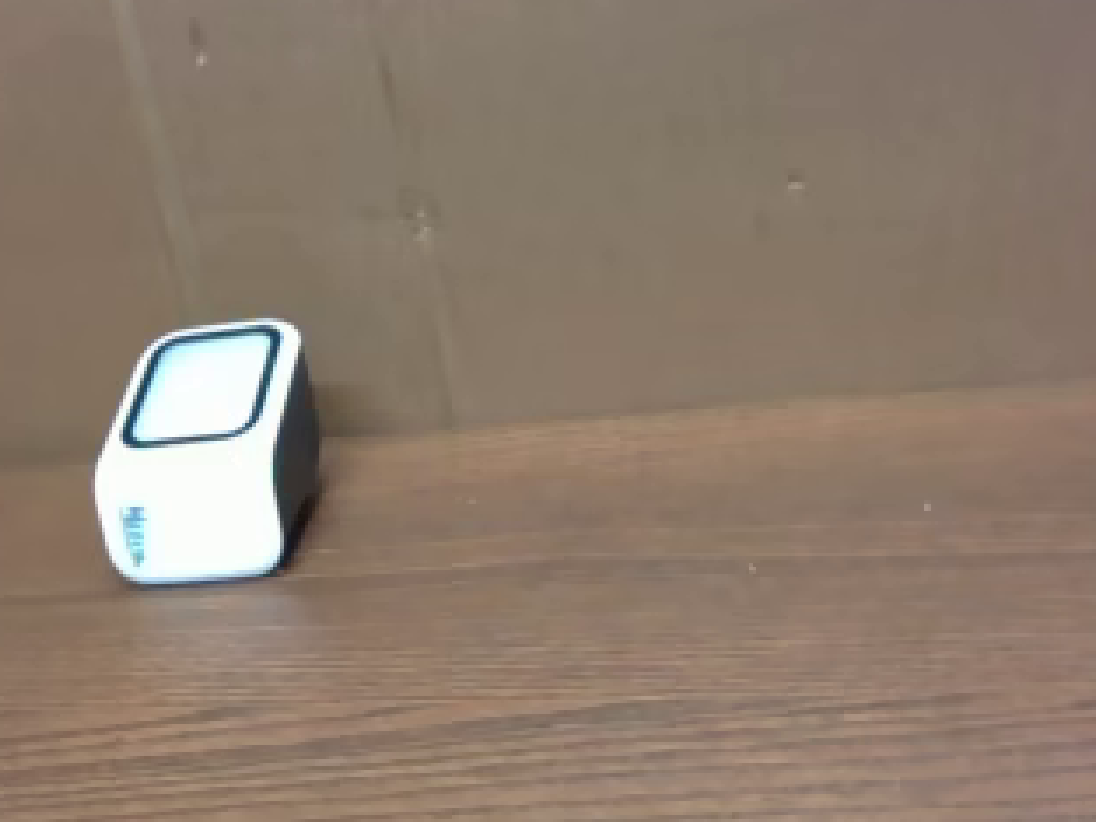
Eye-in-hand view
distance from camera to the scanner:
52.3 cm
